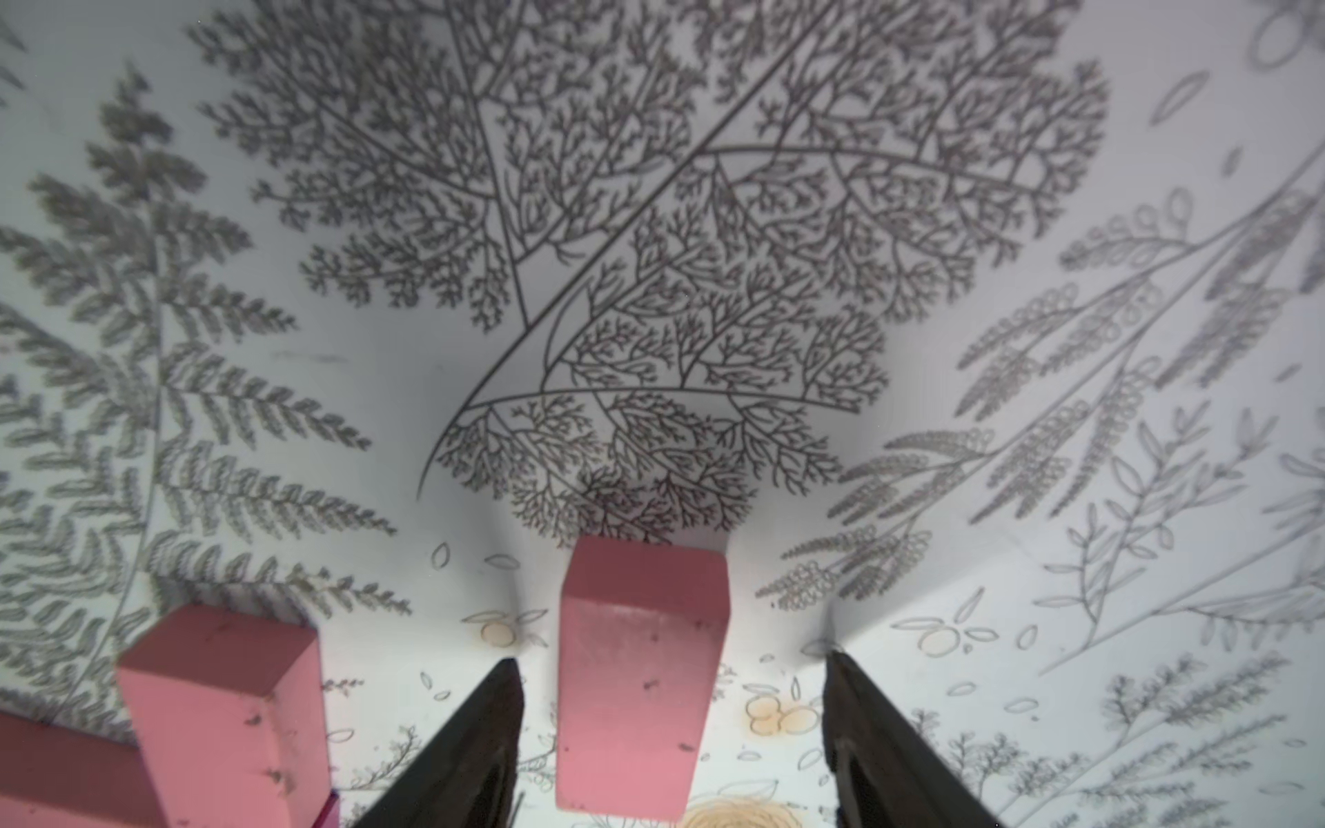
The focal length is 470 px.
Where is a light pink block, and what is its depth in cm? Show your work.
Pixel: (637, 680)
Opposite edges: (558, 671), (713, 688)
Apparent span = √((713 − 558)² + (688 − 671)²) = 156 px
Physical span ≈ 2.8 cm
Distance from the camera = focal length × physical span ÷ apparent span = 470 × 2.8 ÷ 156 = 8.4 cm
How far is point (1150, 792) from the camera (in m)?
0.12
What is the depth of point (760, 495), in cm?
8.6
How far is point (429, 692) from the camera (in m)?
0.11
